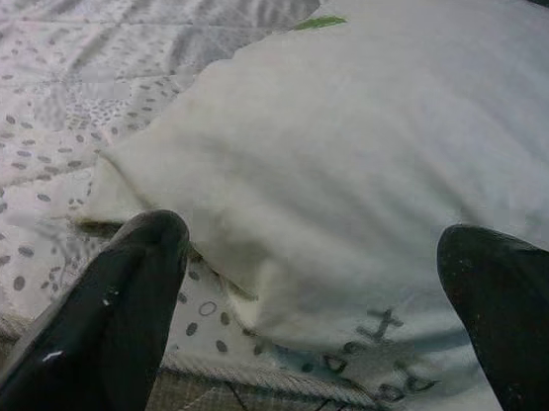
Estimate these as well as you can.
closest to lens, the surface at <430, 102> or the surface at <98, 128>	The surface at <430, 102>.
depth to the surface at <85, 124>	32 cm.
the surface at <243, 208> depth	20 cm.
